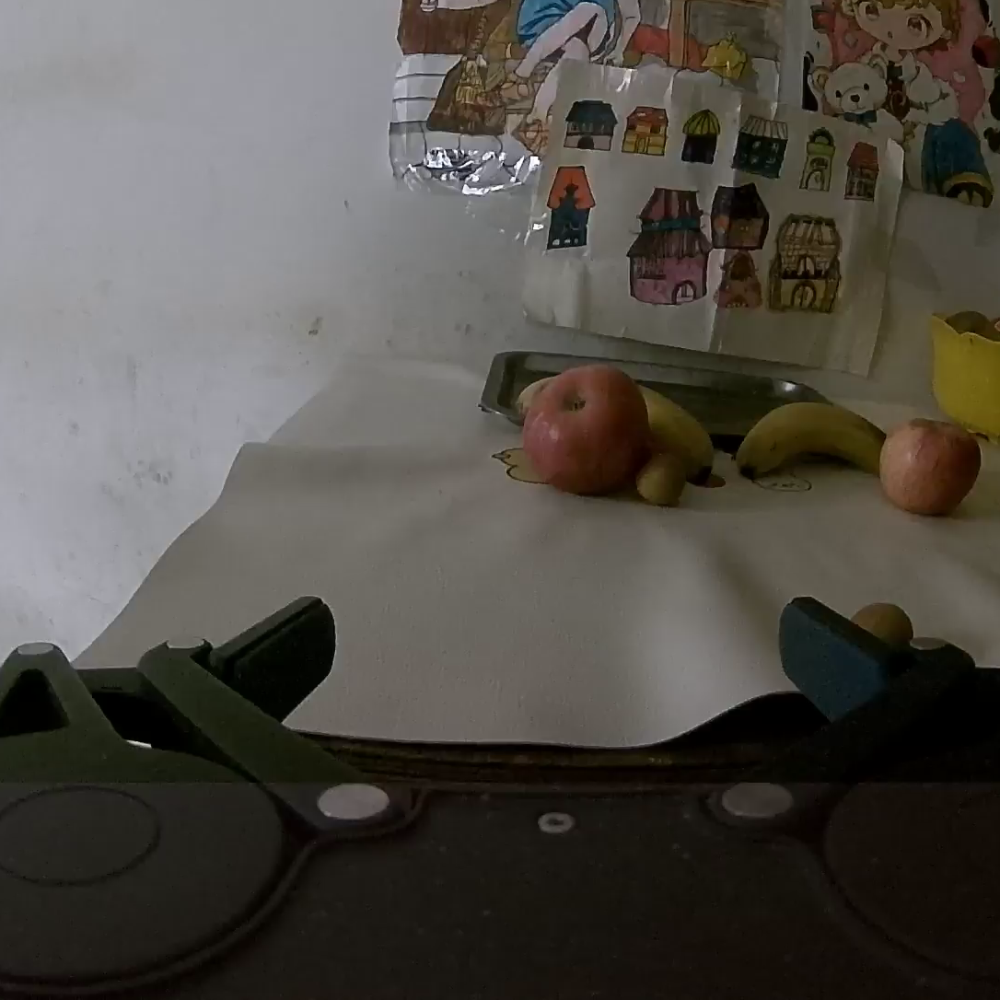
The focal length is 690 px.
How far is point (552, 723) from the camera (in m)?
0.20
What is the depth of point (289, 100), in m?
0.58
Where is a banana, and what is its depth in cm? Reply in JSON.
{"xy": [802, 428], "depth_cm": 44.8}
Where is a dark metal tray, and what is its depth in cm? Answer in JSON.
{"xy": [725, 403], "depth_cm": 61.8}
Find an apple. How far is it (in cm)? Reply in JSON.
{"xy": [587, 432], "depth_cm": 35.5}
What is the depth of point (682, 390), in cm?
64.1
